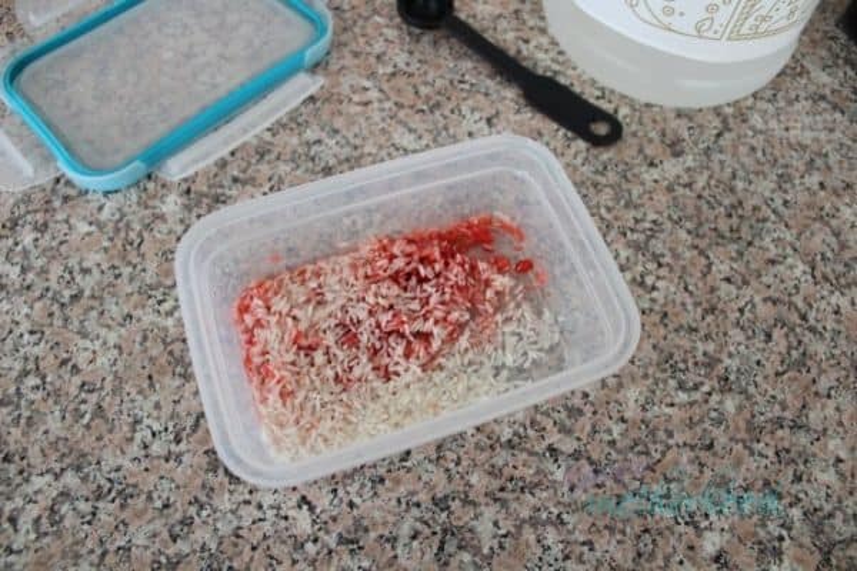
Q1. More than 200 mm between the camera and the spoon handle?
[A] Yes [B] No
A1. A

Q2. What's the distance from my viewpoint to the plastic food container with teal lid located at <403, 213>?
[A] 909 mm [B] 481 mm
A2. B

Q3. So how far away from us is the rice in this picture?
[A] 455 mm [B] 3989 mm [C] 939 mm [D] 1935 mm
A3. A

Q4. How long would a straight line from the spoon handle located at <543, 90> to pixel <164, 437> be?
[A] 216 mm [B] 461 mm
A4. A

